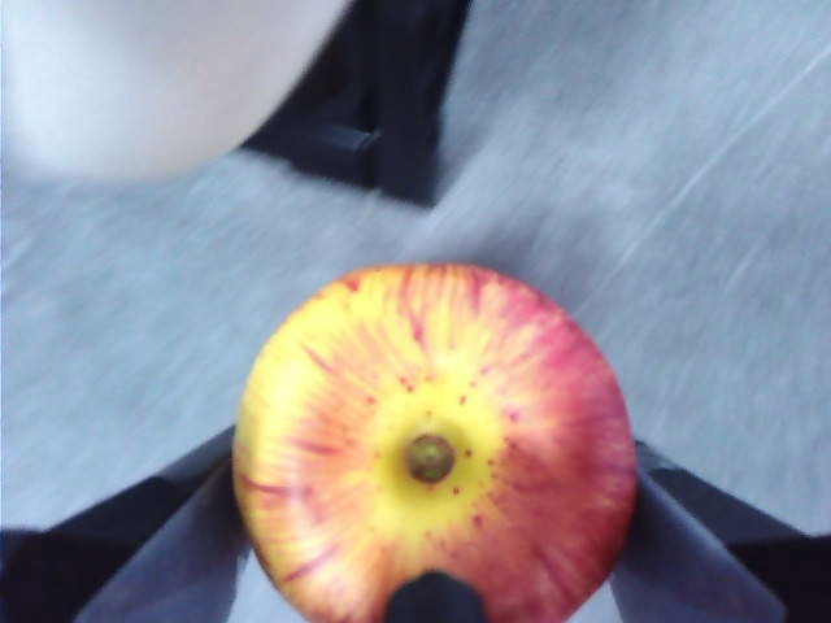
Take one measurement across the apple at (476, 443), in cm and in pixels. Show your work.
True size ≈ 6.3 cm
Edge pixels: (234, 443), (632, 443)
Size in the image = 632 − 234 = 398 px
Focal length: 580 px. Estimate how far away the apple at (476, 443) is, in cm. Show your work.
Distance from the camera = focal length × true size ÷ size in the image = 580 × 6.3 ÷ 398 = 9.2 cm
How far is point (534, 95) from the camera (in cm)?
19.4
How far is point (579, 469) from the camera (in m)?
0.087
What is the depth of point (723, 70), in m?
0.193
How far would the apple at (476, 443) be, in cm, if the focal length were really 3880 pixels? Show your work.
Distance from the camera = focal length × true size ÷ size in the image = 3880 × 6.3 ÷ 398 = 61.4 cm
